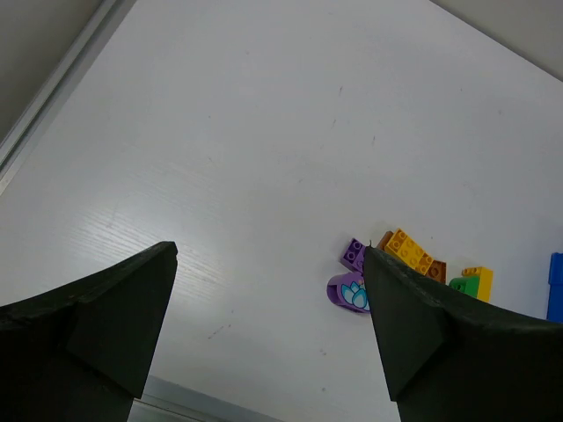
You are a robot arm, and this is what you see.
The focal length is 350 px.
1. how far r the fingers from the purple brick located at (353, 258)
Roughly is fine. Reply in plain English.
From the end effector fingertips to the purple brick located at (353, 258) it is 29 cm.
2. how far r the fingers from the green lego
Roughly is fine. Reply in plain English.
From the end effector fingertips to the green lego it is 40 cm.
